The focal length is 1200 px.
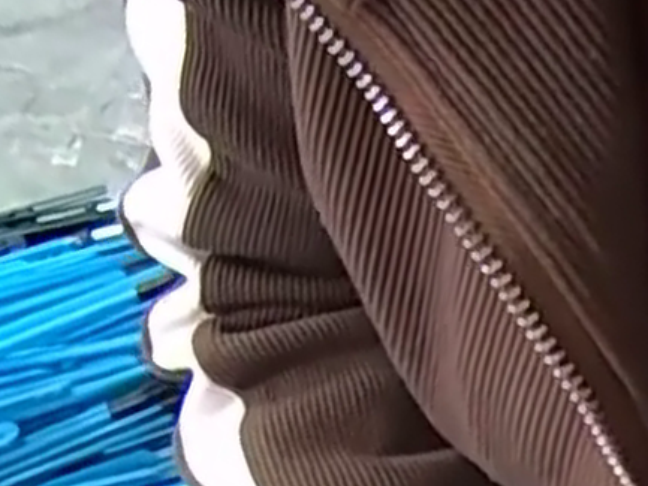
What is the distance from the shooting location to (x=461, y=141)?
0.192 m

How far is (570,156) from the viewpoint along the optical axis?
188 mm

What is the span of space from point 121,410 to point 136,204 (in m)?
0.098

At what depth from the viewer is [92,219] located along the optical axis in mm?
555

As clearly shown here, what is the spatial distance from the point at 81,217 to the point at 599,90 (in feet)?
1.312

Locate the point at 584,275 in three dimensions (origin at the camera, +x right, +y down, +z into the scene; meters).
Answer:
(0.040, 0.005, 0.190)

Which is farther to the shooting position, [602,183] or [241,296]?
[241,296]

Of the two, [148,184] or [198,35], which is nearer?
[198,35]

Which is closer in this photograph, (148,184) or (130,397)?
(148,184)

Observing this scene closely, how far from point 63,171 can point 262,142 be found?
37.9 centimetres

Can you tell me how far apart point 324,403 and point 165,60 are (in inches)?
4.02

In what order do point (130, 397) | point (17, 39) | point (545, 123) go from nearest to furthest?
point (545, 123) < point (130, 397) < point (17, 39)

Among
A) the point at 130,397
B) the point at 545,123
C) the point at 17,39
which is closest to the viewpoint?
the point at 545,123

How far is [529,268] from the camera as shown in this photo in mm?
190

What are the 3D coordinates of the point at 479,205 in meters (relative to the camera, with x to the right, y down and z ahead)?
(0.024, -0.006, 0.191)

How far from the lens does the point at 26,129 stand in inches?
27.16

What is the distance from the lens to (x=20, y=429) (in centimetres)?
40.9

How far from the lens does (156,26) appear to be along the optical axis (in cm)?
32.3

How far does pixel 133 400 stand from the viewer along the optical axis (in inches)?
16.48

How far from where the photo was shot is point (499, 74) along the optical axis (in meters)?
0.189

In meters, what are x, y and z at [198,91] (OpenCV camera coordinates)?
(-0.031, -0.038, 0.299)

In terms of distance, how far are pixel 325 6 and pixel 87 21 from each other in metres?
0.631

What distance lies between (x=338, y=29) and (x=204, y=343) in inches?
5.67
